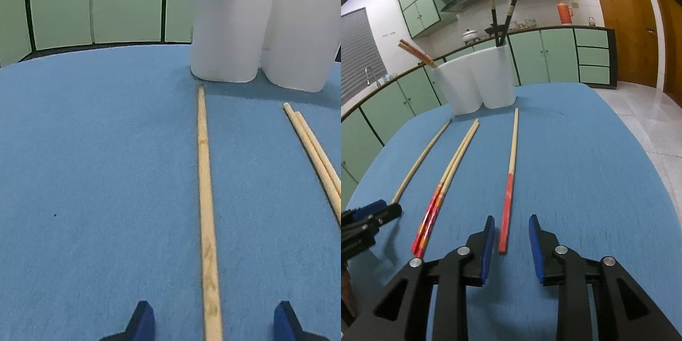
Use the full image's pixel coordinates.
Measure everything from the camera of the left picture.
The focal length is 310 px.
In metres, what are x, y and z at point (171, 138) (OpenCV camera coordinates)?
(0.001, -0.022, 0.220)

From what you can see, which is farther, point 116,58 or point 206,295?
point 116,58

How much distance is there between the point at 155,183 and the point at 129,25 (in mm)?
1961

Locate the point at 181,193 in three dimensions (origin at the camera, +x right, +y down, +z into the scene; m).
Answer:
(0.006, 0.013, 0.176)

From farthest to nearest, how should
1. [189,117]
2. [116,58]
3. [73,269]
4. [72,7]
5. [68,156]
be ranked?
1. [72,7]
2. [116,58]
3. [189,117]
4. [68,156]
5. [73,269]

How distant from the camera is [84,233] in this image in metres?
0.156

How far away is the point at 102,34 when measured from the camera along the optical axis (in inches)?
75.85

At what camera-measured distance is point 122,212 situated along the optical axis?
6.54 inches

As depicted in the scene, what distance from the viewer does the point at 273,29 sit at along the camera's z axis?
10.45 inches

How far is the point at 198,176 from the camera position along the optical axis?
0.609 feet

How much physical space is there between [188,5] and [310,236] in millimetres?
1921

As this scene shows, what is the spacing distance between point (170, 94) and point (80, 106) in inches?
3.12

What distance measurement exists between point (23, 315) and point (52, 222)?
0.055 metres

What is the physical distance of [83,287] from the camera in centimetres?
13.1

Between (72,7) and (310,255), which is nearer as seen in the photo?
(310,255)

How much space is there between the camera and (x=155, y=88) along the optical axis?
28.5 cm

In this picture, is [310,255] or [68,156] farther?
[68,156]

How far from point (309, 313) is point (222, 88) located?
21.9 centimetres

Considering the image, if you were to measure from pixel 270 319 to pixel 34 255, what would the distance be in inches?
4.66

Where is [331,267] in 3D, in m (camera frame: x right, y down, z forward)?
(0.079, 0.046, 0.135)

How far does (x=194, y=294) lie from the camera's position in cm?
12.8

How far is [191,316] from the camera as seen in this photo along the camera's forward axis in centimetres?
11.9

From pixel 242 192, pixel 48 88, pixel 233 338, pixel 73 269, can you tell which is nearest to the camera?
pixel 233 338
